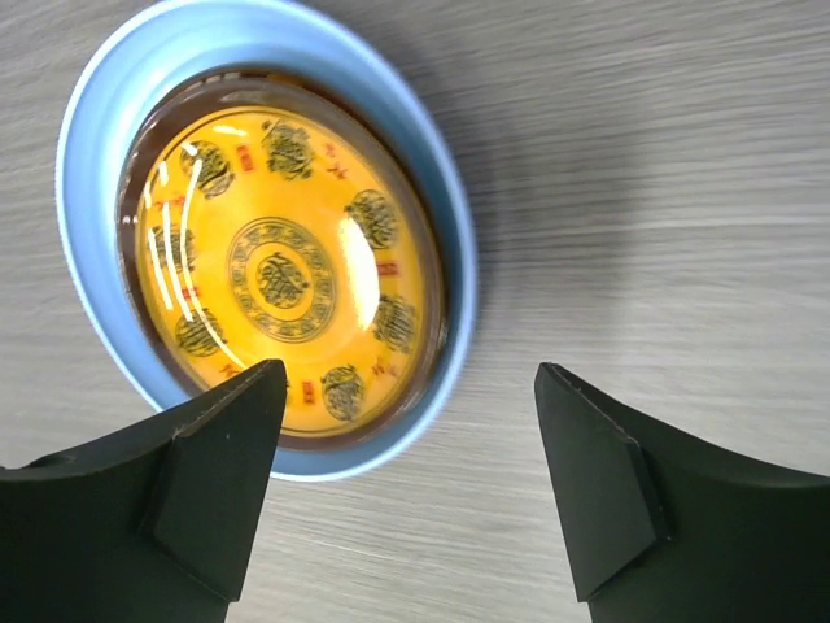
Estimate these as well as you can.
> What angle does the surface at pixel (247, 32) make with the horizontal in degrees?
46
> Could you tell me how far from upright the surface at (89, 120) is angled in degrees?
41
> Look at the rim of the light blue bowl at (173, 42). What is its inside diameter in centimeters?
19
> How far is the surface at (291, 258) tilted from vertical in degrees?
90
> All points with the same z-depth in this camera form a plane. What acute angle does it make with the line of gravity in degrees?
61
